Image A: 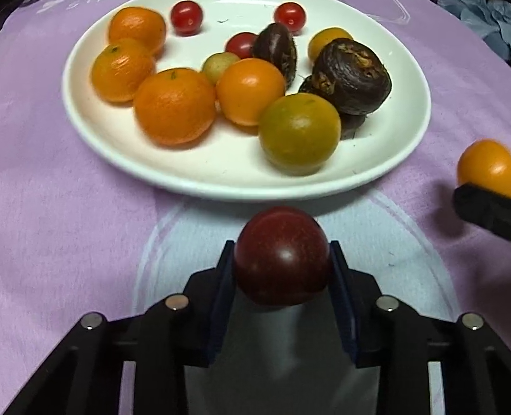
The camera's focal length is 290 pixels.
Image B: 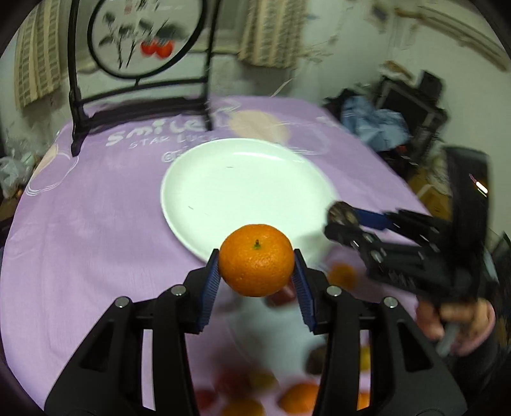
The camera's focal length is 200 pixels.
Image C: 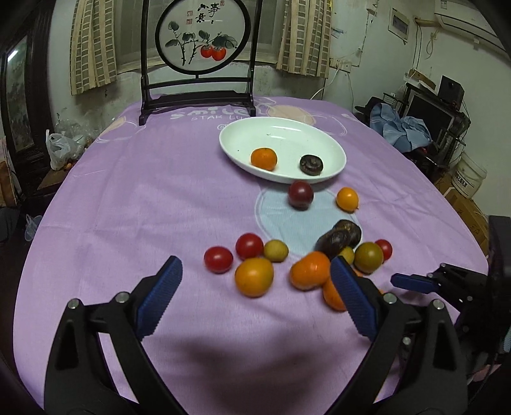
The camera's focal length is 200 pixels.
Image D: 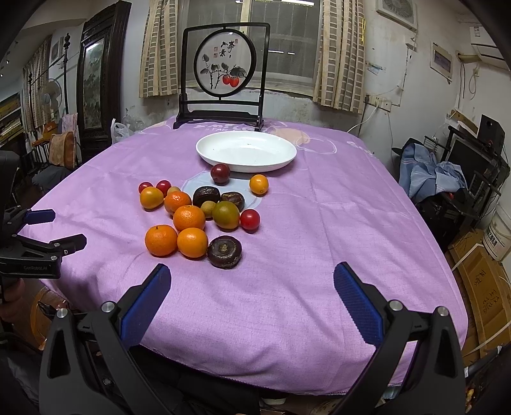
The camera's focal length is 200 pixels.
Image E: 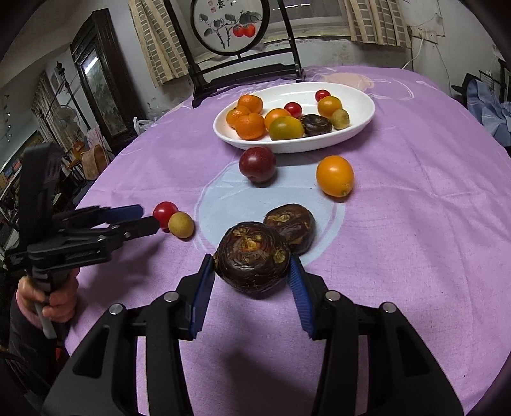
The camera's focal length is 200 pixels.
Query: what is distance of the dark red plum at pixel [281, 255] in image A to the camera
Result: 9.7 centimeters
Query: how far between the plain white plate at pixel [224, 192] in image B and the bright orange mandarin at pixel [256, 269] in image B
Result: 21.1 centimeters
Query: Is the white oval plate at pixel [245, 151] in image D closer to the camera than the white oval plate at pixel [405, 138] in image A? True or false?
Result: false
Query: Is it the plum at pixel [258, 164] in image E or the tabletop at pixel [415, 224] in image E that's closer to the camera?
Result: the tabletop
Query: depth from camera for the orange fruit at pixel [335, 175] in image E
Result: 15.4 centimeters
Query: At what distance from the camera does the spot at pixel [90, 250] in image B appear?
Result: 18.0 centimeters
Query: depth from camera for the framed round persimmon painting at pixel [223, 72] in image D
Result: 62.6 centimeters
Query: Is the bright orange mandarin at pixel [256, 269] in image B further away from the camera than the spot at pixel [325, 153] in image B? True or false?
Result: false
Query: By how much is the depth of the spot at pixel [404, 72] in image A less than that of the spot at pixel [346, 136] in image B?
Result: 35.2 centimeters
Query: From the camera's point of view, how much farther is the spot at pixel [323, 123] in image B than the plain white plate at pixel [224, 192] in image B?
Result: 26.1 centimeters
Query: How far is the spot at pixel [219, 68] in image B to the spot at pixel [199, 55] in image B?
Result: 14.5 centimeters
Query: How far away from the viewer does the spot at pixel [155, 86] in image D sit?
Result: 104.2 centimeters
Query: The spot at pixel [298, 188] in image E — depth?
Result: 19.2 centimeters
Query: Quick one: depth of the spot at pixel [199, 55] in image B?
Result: 78.1 centimeters
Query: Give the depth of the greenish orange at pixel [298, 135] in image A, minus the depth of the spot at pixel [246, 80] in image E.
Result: -40.1 centimeters
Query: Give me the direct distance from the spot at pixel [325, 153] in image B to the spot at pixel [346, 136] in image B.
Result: 17.9 centimeters
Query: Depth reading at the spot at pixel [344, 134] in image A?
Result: 15.7 centimeters
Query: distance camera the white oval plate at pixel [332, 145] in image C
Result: 40.1 centimeters
